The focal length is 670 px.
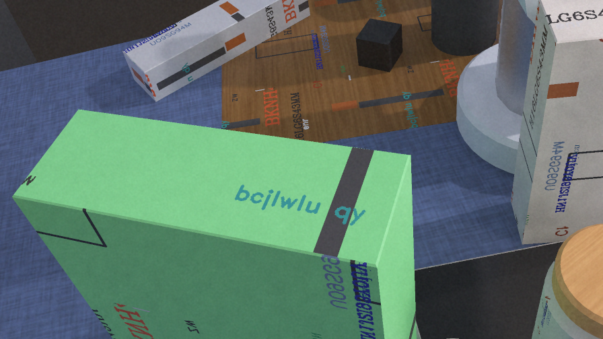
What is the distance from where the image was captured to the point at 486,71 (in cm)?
55.0

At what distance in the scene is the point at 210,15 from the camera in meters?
0.658

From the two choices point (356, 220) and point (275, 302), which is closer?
point (356, 220)

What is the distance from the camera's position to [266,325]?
1.035 ft

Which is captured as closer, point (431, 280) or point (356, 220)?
point (356, 220)

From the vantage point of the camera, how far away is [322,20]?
68.9cm

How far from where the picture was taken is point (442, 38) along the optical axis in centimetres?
61.8

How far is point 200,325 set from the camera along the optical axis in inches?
13.39

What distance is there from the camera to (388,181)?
275mm

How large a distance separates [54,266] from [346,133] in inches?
10.19

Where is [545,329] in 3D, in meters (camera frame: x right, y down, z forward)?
(0.115, 0.075, 0.316)

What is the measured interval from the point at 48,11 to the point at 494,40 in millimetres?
715

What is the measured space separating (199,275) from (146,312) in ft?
0.222

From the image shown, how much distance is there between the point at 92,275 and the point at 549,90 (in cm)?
26.1

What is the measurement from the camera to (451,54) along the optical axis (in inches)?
24.56

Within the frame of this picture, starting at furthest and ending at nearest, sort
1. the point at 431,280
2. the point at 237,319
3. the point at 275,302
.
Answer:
the point at 431,280 > the point at 237,319 > the point at 275,302

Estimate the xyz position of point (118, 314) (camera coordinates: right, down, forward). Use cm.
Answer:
(-9.9, 7.9, 36.5)

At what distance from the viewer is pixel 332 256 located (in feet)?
0.833

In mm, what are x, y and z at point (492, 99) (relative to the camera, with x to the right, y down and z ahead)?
(150, -55, 527)

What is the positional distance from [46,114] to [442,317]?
42.7cm

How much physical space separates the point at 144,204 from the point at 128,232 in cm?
1.6

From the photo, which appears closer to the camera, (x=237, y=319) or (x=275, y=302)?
(x=275, y=302)

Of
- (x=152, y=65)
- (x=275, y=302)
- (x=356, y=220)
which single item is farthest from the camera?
(x=152, y=65)
